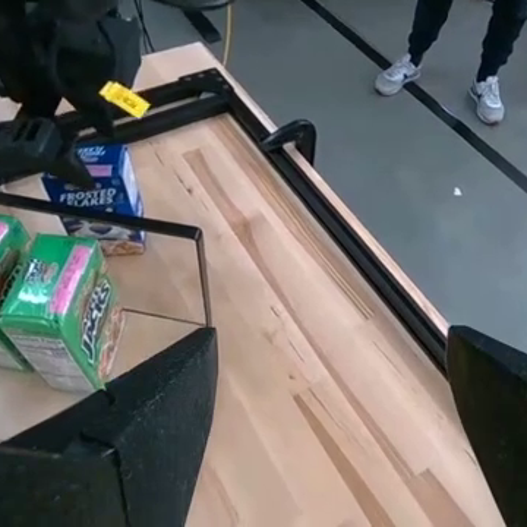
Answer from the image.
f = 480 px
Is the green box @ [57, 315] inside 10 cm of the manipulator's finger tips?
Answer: No
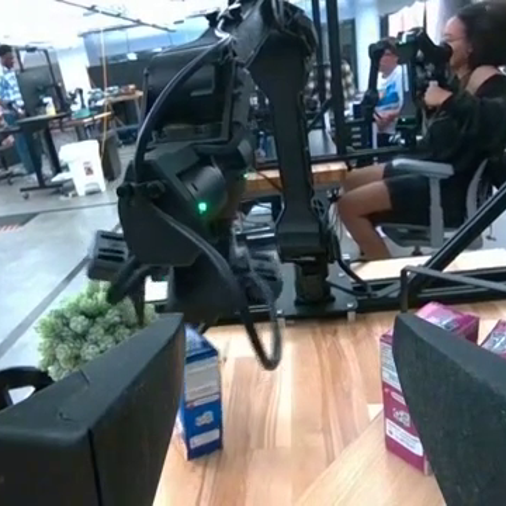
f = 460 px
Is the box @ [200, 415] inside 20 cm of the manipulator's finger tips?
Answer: No
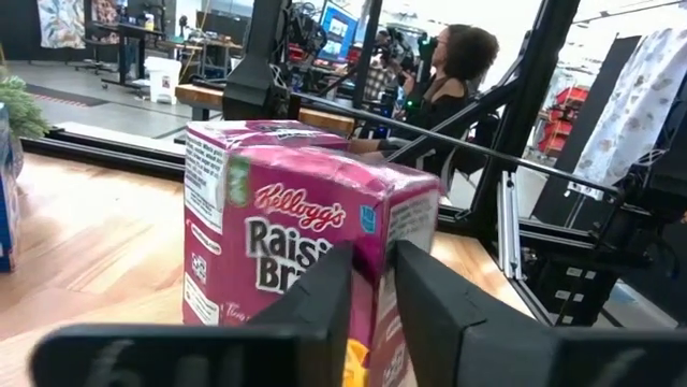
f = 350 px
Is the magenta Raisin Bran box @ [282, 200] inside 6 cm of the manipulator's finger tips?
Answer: Yes
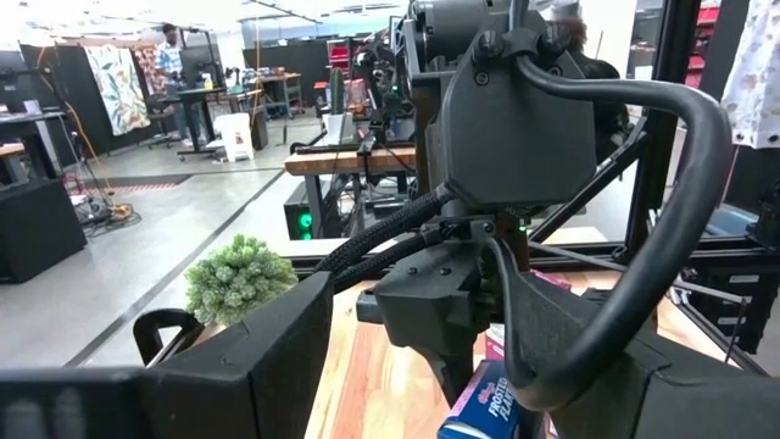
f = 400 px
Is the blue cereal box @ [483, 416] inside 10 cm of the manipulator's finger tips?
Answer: No
